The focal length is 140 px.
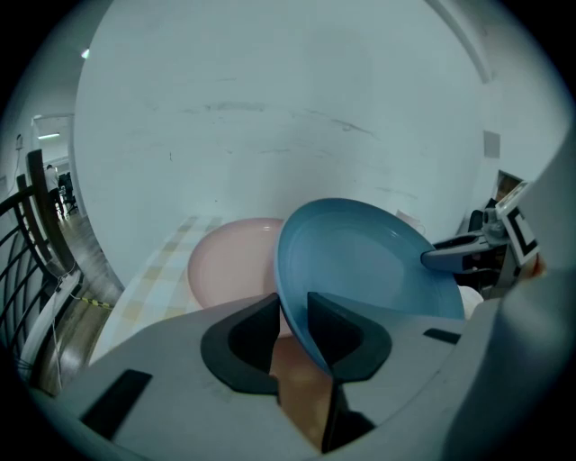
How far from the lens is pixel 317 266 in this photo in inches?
5.43

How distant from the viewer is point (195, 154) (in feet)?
0.870

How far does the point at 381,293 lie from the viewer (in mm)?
133

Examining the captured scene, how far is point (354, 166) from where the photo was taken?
1.136 feet

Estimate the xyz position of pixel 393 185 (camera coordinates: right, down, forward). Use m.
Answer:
(0.361, -0.152, 0.398)

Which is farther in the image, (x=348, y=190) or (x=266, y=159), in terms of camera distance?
(x=348, y=190)

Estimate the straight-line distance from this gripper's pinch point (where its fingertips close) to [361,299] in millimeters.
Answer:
73

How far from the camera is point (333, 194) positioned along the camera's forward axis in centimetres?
37.7

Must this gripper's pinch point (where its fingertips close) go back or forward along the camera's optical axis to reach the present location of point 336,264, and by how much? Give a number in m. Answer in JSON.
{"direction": "forward", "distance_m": 0.035}

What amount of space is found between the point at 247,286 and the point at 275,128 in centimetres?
33.3

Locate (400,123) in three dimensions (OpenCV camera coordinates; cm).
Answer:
(34.4, -33.3, 29.1)

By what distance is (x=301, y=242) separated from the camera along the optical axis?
14.3cm

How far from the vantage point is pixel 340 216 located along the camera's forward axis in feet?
0.580

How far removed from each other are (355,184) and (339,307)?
389 mm

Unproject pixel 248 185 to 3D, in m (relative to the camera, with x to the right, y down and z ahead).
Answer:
(-0.107, -0.110, 0.329)

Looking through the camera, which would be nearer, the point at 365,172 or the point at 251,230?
the point at 251,230

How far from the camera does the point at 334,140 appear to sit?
305mm

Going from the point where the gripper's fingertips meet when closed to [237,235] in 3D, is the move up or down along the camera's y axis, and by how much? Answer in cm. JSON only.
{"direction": "up", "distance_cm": 4.1}

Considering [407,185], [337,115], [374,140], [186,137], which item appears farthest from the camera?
[407,185]

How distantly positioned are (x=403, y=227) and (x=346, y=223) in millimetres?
101

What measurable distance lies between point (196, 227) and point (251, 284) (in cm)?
22.0

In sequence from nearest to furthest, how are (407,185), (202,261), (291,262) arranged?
(291,262) → (202,261) → (407,185)

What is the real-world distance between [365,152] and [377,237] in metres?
0.293

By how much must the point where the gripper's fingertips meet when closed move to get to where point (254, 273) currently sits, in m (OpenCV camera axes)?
(-0.066, 0.017, 0.096)

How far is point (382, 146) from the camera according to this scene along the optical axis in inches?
12.82

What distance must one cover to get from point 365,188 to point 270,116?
337 mm

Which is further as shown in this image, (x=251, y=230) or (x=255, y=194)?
(x=255, y=194)
